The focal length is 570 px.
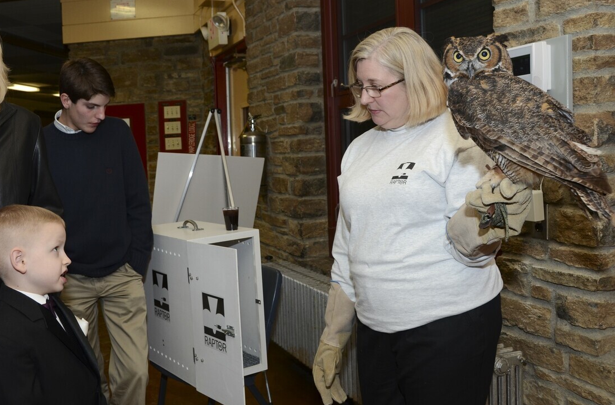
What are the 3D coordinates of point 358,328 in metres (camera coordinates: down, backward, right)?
(0.35, -1.57, 0.14)

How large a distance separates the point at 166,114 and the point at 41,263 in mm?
5160

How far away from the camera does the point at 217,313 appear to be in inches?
88.4

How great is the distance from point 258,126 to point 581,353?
3024 millimetres

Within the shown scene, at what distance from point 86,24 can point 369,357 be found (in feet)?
19.3

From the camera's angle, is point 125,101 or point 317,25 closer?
point 317,25

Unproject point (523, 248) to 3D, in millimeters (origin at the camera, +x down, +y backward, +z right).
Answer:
(168, -2072, 783)

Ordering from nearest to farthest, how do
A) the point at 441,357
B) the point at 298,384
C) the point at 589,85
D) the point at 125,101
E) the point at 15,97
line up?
the point at 441,357, the point at 589,85, the point at 298,384, the point at 125,101, the point at 15,97

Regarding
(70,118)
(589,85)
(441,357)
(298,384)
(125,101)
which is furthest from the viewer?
(125,101)

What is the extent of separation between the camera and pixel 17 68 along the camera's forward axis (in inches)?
330

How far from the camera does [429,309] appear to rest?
4.43 ft

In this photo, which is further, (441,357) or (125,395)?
(125,395)

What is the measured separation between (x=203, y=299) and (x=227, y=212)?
16.8 inches

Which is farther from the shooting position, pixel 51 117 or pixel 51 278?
pixel 51 117

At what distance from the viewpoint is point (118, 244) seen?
240 centimetres

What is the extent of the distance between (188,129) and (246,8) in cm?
215

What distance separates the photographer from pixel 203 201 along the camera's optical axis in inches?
129

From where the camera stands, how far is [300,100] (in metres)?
3.83

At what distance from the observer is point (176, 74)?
6.39 meters

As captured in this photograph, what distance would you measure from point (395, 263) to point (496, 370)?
903 mm

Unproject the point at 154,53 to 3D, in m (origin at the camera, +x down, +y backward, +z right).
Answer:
(-1.64, -6.35, -1.69)

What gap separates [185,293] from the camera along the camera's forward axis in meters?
2.45

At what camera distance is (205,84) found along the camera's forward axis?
6211mm
